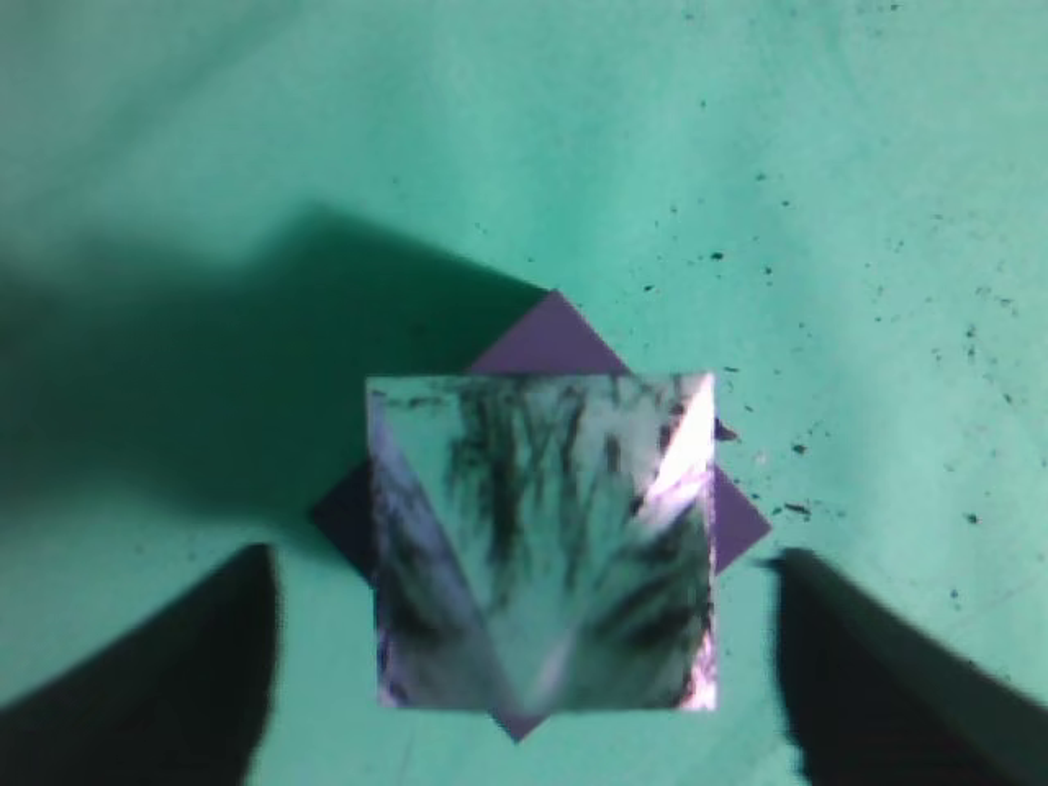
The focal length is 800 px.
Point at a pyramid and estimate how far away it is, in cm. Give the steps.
Pixel: (541, 541)
Opposite edges: (540, 376), (549, 716)
Size in the image = √((549 − 540)² + (716 − 376)²) = 340 px
Actual size ≈ 4.9 cm
Distance = focal length × actual size / size in the image = 800 × 4.9 / 340 = 11.5 cm
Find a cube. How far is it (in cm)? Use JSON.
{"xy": [551, 338], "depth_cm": 15.8}
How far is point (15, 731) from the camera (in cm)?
7.0
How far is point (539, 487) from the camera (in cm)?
11.8
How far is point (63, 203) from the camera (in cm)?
21.5
